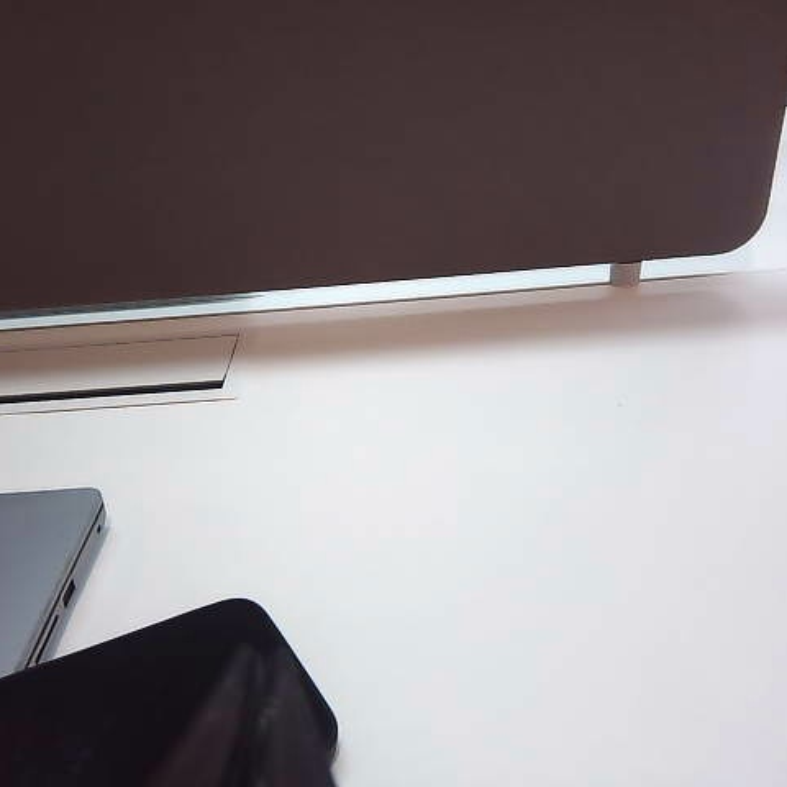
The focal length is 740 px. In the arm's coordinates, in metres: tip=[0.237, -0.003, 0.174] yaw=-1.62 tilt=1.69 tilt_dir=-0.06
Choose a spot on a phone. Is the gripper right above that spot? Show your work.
Phone: at (95, 707)
Going straight down, the gripper lands: below the image
Error right in the image ≈ -0.086 m
Error up in the image ≈ 0.119 m
Image right, in the arm's axes = (cos(yaw), sin(yaw)) = (cos(-1.62), sin(-1.62)) = (-0.049, -0.999)
Image up, in the arm's axes = (-sin(yaw), cos(yaw)) = (0.999, -0.049)
Move = error right × image right + error up × image up = -0.086 × (-0.049, -0.999) + 0.119 × (0.999, -0.049) = (0.123, 0.080) m
Target = tip + move = (0.237, -0.003) + (0.123, 0.080) = (0.360, 0.077) m
Distance to move = √(0.123² + 0.080²) = 0.147 m
Lined up (within 0.02 m)? 0.147 ≥ 0.02, so no
